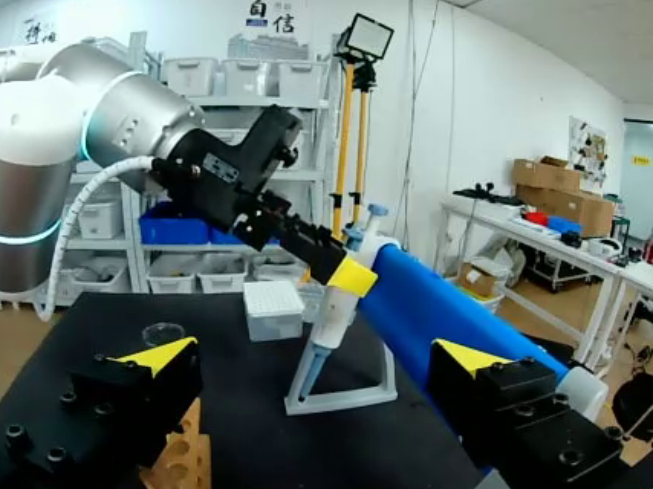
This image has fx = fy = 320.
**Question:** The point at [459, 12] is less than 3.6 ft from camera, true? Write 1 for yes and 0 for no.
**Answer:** 0

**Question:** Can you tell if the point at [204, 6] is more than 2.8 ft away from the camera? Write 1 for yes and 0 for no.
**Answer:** 1

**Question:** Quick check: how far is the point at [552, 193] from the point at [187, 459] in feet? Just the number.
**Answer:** 10.9

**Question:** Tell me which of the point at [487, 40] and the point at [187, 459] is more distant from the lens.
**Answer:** point at [487, 40]

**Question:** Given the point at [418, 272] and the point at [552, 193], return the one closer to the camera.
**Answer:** point at [418, 272]

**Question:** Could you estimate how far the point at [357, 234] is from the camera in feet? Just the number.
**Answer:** 0.9

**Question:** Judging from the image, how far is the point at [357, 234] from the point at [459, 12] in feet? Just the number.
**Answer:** 10.5

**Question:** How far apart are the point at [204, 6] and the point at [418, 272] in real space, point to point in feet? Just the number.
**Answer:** 8.3

